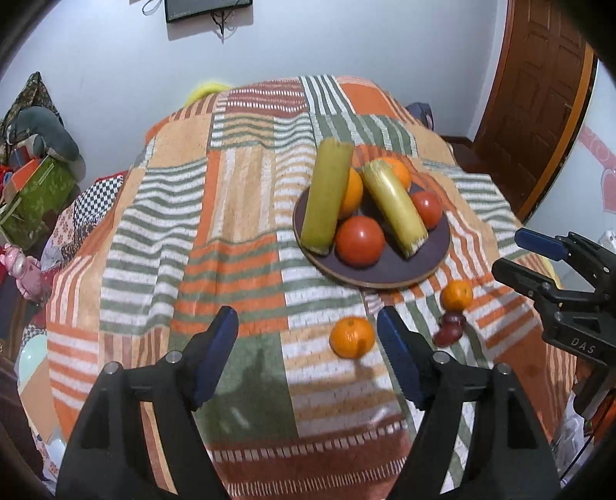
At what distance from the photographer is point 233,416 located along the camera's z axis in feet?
0.491

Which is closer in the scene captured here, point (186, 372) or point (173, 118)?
point (186, 372)

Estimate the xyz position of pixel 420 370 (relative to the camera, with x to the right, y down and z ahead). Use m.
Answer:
(0.039, 0.042, 0.068)

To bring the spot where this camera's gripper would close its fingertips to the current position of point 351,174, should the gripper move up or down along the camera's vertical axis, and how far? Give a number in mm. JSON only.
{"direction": "up", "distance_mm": 117}

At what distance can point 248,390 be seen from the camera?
0.167 m

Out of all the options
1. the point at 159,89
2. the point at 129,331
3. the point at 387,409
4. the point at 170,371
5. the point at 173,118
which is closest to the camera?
the point at 170,371

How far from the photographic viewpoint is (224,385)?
16.9cm

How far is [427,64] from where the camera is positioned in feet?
3.519

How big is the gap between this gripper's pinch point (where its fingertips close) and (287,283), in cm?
10.4

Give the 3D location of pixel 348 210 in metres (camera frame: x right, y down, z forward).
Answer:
(0.043, -0.041, 0.255)

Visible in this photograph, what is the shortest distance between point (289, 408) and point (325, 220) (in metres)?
0.170

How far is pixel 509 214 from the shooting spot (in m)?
0.313

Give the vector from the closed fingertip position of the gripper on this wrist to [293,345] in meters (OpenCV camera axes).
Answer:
(-0.014, 0.050, 0.064)

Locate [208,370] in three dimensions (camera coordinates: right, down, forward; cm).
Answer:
(-3.8, 4.6, 7.4)

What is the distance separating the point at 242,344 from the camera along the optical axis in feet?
0.651

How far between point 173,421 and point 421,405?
7.8 cm

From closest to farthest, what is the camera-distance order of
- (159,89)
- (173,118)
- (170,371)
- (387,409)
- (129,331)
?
(170,371), (387,409), (129,331), (173,118), (159,89)

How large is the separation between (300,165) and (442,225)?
0.217 meters

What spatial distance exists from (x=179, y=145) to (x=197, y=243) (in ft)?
0.737

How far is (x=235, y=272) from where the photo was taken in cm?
24.7

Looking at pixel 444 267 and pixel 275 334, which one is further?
pixel 444 267

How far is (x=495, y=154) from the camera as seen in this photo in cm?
145.2

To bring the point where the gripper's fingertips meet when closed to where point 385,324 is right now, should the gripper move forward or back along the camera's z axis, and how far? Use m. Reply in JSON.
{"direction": "back", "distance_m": 0.029}

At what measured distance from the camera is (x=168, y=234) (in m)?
0.268

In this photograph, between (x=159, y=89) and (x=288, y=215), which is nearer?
(x=288, y=215)

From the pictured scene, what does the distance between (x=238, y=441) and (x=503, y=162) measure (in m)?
2.277

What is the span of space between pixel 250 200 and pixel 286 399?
0.247 meters
